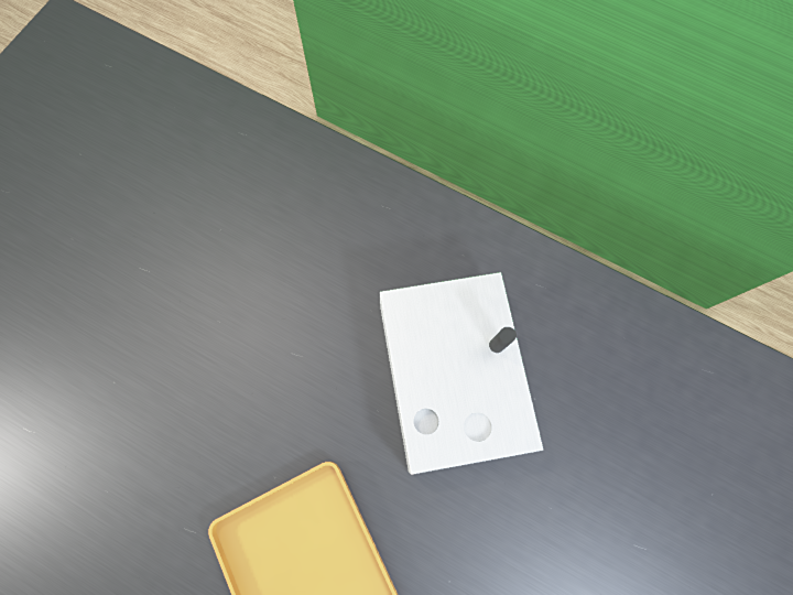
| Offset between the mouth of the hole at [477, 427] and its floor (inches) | 0.2 |
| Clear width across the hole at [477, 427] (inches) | 0.8 |
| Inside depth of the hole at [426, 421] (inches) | 0.5 |
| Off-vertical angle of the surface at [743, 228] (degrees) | 0 |
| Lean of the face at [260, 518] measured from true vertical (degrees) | 90 |
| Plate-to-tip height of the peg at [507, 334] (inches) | 1.5 |
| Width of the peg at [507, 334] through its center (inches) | 0.5 |
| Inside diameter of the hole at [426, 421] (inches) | 0.7 |
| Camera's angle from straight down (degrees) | 16 |
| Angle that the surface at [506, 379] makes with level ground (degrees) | 0 |
